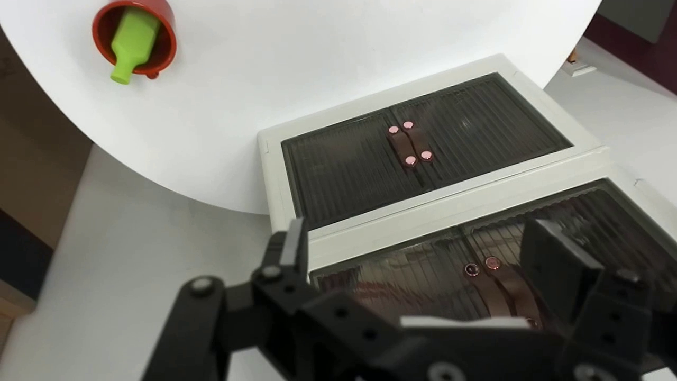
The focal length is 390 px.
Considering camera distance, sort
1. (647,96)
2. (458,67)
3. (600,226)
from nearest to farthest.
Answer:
(600,226)
(458,67)
(647,96)

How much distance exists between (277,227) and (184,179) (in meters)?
0.294

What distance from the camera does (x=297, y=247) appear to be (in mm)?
131

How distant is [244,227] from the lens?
977 mm

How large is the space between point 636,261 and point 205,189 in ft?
2.178

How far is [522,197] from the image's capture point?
1.541 feet

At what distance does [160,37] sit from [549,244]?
1.777ft

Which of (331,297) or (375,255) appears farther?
(375,255)

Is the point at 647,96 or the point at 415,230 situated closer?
the point at 415,230

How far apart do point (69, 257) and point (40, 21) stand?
0.751 metres

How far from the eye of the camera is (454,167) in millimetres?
522

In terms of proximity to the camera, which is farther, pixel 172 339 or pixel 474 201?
pixel 474 201

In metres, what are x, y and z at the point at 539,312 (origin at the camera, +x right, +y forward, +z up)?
(0.207, 0.402, -0.125)

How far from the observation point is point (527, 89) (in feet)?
1.912

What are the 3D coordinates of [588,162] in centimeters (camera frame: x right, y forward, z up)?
(30.7, 48.0, 3.7)

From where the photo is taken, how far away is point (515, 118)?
1.814 ft

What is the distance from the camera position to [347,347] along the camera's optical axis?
3.21 inches

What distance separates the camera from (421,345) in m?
0.079

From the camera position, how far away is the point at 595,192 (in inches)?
18.31

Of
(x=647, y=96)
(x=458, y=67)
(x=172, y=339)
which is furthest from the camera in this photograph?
(x=647, y=96)

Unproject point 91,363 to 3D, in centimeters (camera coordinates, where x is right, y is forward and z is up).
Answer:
(-53.2, 83.2, -36.7)

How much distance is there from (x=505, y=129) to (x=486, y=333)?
0.506 meters
